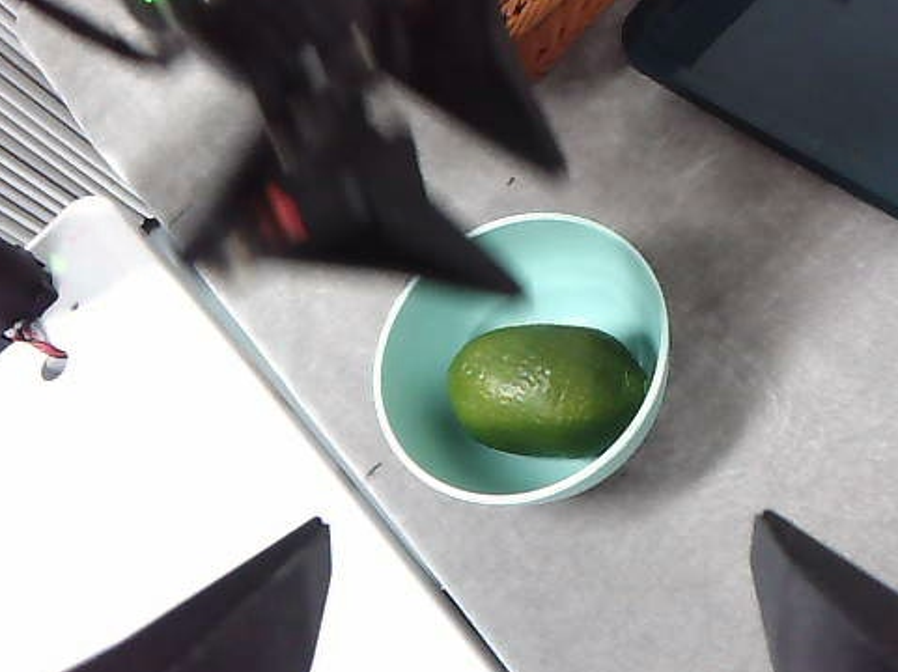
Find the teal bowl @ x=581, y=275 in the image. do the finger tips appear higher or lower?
lower
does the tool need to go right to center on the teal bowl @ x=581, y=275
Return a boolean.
true
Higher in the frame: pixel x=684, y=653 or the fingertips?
the fingertips
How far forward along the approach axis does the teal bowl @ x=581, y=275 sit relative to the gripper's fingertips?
240 millimeters
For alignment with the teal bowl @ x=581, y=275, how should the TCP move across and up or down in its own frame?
17 millimeters to the right; 32 millimeters down
